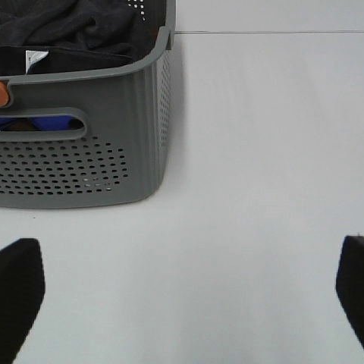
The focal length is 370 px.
**Question:** How far vertically does the towel seen at (71, 26) sit from the gripper's forward line, in the gripper's own frame? Reply in plain English.
**Answer:** To bring the jaws onto the towel seen at (71, 26) vertically in the wrist view, the gripper should travel 0.067m up.

**Question:** Tell me which way, left or right, the TCP should go for the towel seen at (71, 26). Reply in plain English.
**Answer:** To line up with the towel seen at (71, 26), the gripper must shift left.

**Question:** How far are the pincers' tips from the grey basket seen at (102, 151)? Reply in plain English.
**Answer:** The gap from the gripper tips to the grey basket seen at (102, 151) is around 0.260m.

**Question:** Determine if the end effector, advanced 0.7m along its pointing direction, would still be short of the towel seen at (71, 26).
**Answer:** no

